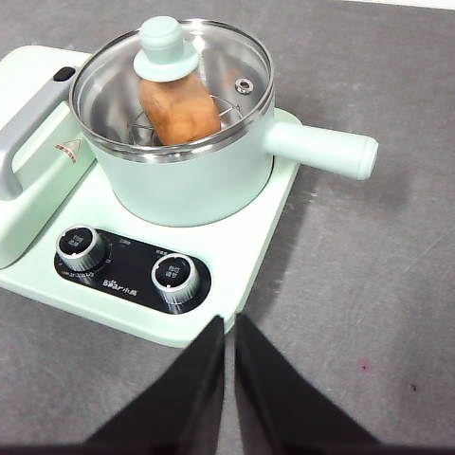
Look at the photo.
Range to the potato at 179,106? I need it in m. Around 0.328 m
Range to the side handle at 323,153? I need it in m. Around 0.318 m
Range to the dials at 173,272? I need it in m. Around 0.314 m
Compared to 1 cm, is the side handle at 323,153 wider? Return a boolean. True
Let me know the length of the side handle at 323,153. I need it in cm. Around 8.3 cm
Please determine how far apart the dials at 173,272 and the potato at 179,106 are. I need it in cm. Around 12.7 cm
